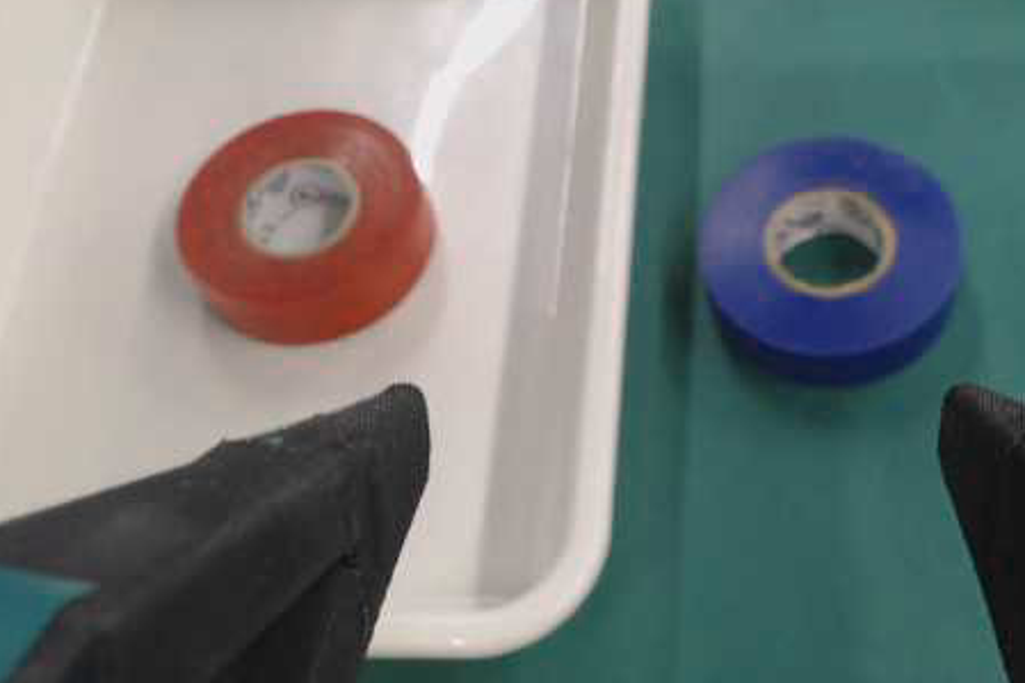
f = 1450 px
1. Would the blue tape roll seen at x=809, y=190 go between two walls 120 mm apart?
yes
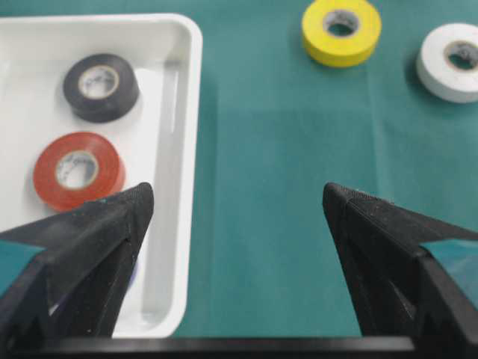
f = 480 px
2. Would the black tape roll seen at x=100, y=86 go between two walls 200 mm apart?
yes
